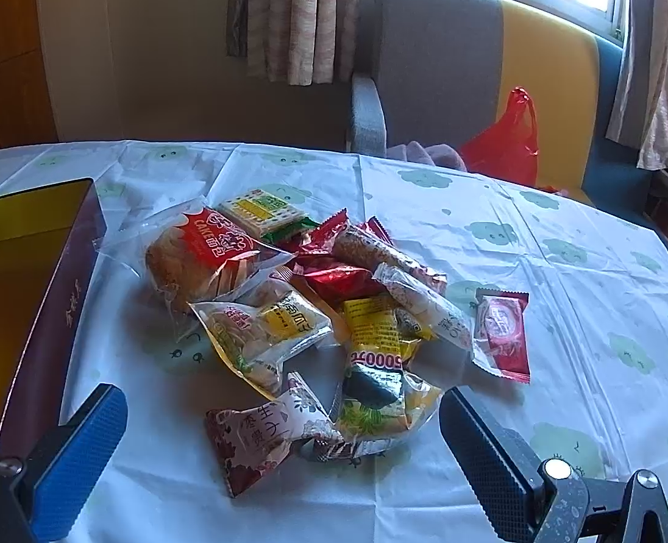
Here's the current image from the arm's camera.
depth from camera for the tablecloth @ (589,278)
Use mm. Reply in plain English.
Answer: It's about 354 mm away.
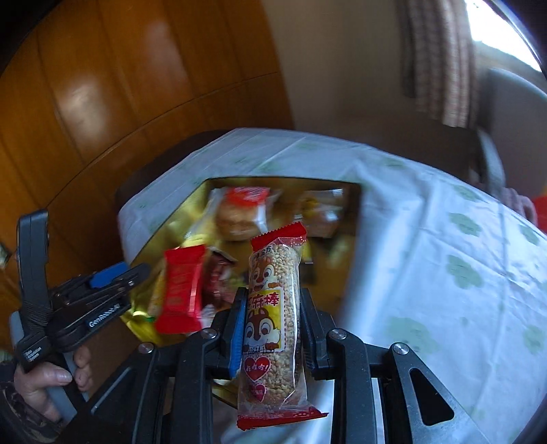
depth from camera for the tin @ (355,204)
Use mm. Reply in plain English.
Answer: It's about 255 mm away.
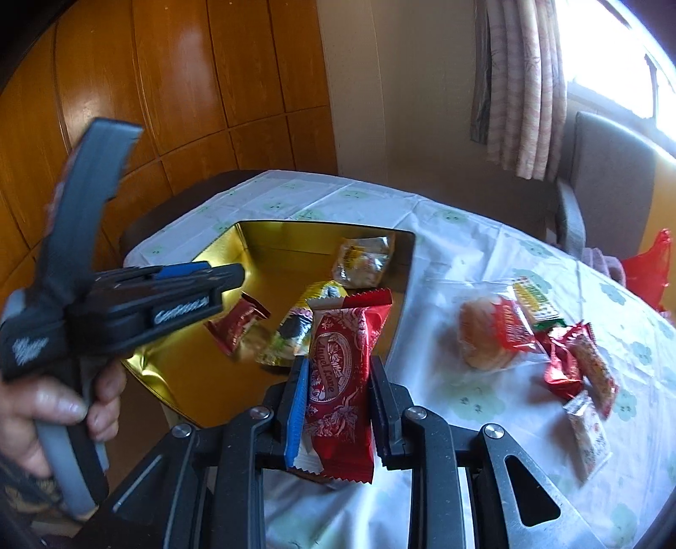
depth from camera for the red packet @ (341,379)
Use mm. Reply in plain English.
Answer: It's about 108 mm away.
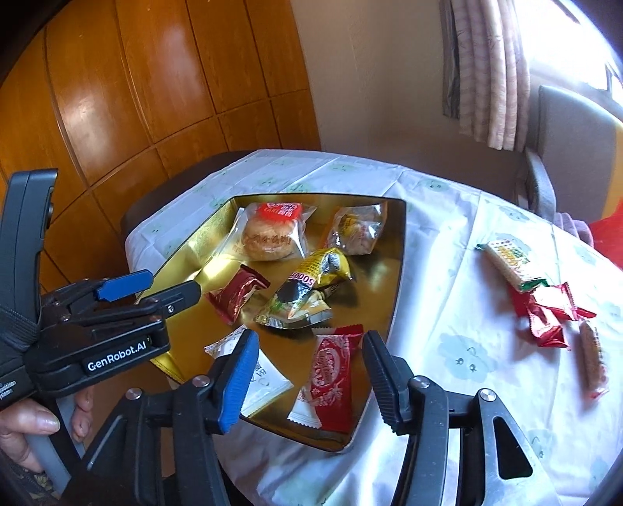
depth from camera for the green-ended wafer bar @ (509,264)
Use mm. Reply in plain English.
Answer: It's about 208 mm away.
